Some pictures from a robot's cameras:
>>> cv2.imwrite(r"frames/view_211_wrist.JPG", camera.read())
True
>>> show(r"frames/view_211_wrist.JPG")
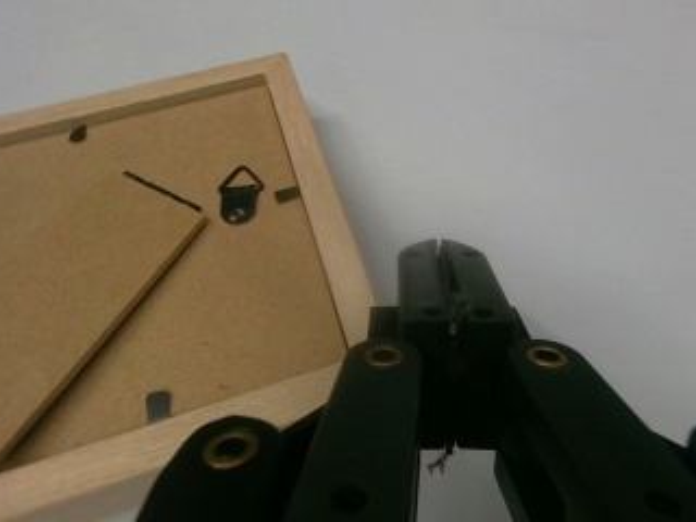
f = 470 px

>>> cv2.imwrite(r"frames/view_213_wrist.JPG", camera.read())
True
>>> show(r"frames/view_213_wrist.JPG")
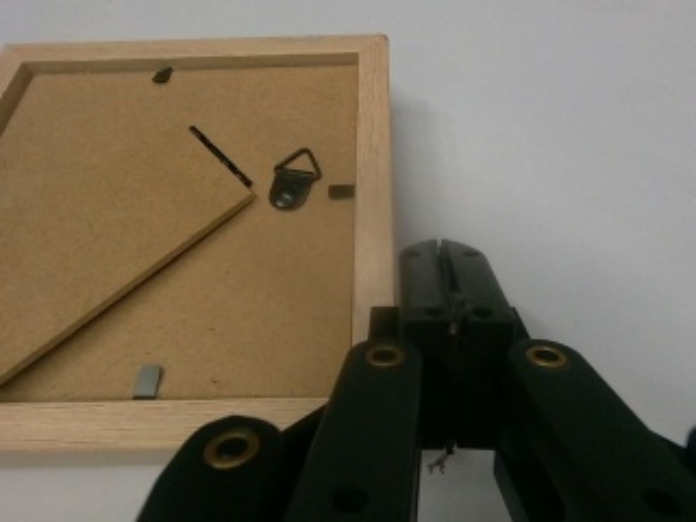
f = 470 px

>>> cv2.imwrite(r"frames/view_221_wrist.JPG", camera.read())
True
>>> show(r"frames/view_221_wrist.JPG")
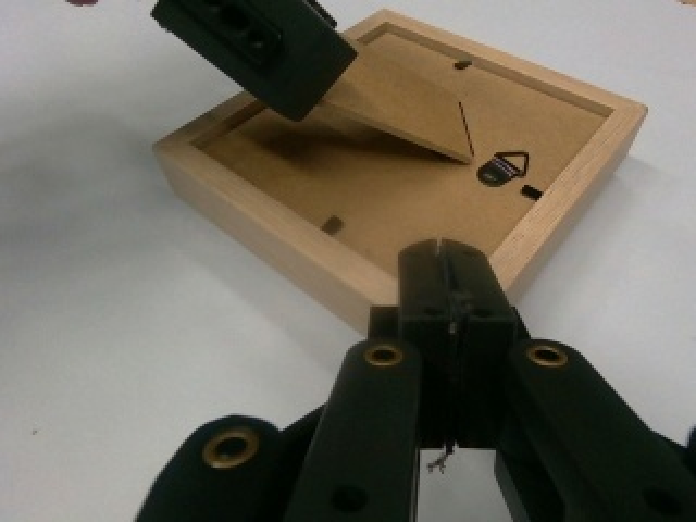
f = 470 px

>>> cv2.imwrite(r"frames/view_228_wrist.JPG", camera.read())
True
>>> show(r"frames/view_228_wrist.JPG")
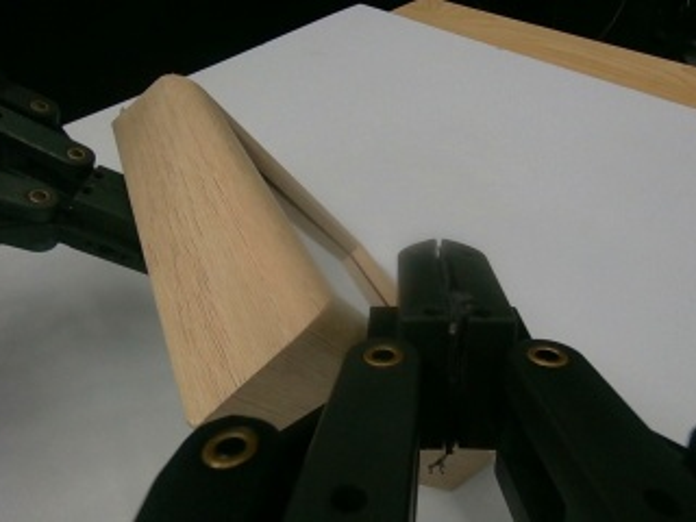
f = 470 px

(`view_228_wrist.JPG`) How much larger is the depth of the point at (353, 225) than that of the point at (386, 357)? 7.8 inches
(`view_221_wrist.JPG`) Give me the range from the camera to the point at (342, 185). 5.8 inches
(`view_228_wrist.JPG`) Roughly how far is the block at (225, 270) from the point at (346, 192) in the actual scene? 8.4 inches
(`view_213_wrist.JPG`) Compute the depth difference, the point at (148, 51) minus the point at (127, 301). 1.5 inches
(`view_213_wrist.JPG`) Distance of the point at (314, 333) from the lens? 4.2 inches
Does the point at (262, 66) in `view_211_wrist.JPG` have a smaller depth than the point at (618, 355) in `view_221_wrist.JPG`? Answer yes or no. no
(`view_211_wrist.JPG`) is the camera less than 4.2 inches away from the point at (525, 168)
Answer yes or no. no
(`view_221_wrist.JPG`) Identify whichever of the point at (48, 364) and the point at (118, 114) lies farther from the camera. the point at (118, 114)
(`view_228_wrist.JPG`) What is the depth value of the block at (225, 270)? 3.5 inches
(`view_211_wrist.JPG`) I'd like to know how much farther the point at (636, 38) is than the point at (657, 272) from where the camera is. 2.4 inches
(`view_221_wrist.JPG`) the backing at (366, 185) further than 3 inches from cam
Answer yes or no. yes
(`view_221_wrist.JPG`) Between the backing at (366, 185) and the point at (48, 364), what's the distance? 4.3 inches
